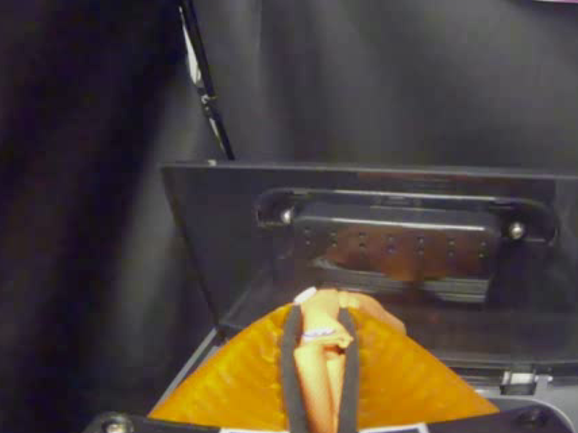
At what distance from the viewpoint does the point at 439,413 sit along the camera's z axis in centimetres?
8.5

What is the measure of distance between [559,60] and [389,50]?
0.607 feet

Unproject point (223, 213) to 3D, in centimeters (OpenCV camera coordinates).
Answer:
(-4.6, -0.1, 31.0)

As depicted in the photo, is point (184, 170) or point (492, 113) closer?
point (184, 170)

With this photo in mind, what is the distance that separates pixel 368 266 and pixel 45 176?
0.271 m

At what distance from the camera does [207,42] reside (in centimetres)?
42.1

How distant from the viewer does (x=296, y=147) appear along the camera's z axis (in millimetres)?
519

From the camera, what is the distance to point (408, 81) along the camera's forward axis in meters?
0.449

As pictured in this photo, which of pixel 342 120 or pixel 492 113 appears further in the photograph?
pixel 342 120

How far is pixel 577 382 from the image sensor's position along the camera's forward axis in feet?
0.975

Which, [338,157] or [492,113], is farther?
[338,157]

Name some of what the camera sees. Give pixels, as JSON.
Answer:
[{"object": "washing machine", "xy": [546, 402]}]

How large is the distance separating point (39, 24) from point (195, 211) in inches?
8.20

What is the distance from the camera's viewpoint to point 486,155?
1.530 ft

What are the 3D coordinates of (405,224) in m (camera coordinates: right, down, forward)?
(0.065, 0.007, 0.245)

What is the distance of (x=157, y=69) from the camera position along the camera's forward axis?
39.4 centimetres

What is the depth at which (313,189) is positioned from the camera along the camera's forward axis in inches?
10.56

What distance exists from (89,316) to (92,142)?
20.1cm
